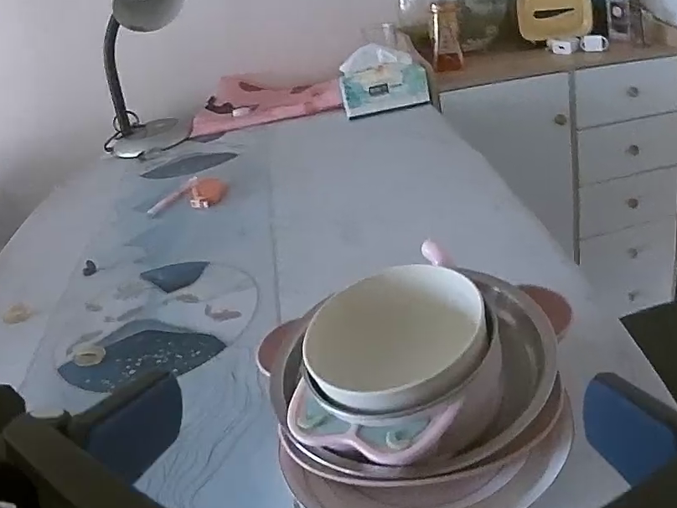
[request] At what distance from the camera does the cream round bowl near (395, 339) appear in cm?
[reply] 36.6 cm
[request] Would you mind estimating how wide the cream round bowl near (395, 339) is in cm?
[reply] 10.8 cm
